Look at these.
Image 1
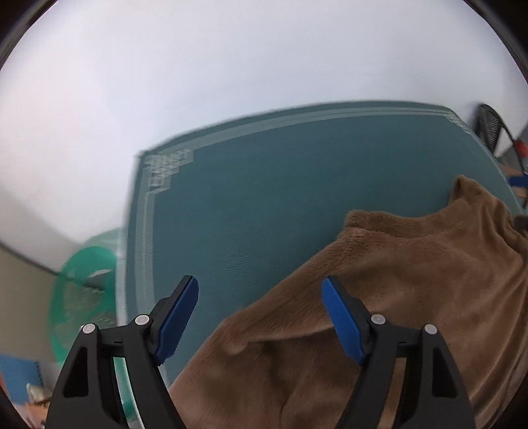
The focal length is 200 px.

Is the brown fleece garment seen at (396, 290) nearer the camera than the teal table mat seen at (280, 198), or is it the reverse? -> the brown fleece garment
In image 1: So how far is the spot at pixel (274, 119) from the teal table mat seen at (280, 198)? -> 14.9cm
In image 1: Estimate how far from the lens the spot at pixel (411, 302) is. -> 11.9cm
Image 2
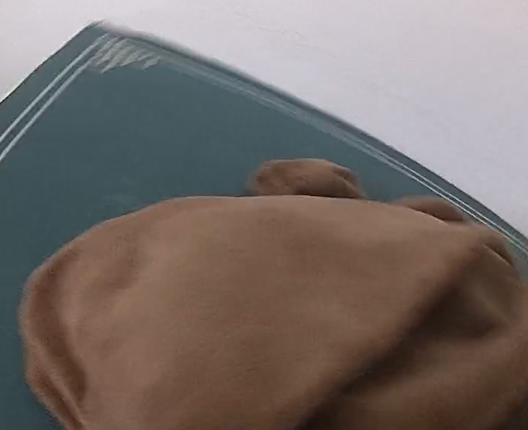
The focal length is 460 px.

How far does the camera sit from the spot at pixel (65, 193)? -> 31.4cm
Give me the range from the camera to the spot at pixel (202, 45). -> 54.0cm
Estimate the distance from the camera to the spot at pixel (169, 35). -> 53.4cm
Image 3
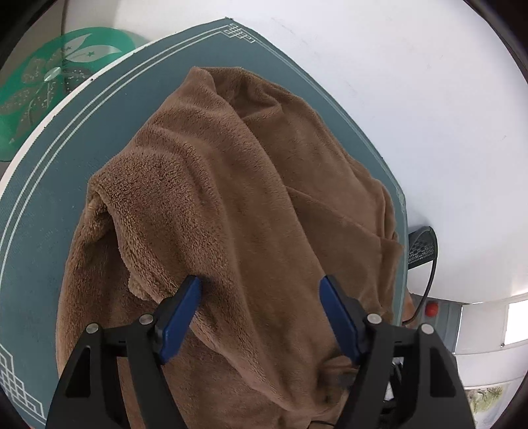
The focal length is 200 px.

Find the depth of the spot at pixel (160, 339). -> 6.0cm
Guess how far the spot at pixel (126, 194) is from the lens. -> 9.1cm
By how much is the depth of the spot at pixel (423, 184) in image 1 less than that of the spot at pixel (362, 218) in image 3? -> 10.0cm
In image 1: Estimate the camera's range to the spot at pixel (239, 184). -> 22.6cm
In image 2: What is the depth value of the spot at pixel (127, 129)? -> 38.6cm
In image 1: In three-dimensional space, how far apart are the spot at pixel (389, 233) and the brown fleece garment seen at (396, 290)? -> 4.8cm
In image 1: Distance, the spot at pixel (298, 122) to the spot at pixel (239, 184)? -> 13.9cm
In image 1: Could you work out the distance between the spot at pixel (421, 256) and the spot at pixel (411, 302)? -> 4.0cm
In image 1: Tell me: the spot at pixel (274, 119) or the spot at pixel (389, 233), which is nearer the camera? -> the spot at pixel (389, 233)
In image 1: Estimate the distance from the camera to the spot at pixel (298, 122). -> 27.0cm
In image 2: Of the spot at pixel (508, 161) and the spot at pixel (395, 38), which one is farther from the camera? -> the spot at pixel (508, 161)
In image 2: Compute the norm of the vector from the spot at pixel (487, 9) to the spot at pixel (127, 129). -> 42.2cm
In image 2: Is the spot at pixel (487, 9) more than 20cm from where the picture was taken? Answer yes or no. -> yes
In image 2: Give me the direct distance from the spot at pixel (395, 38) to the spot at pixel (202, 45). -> 22.6cm
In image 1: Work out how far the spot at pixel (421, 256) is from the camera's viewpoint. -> 13.1cm
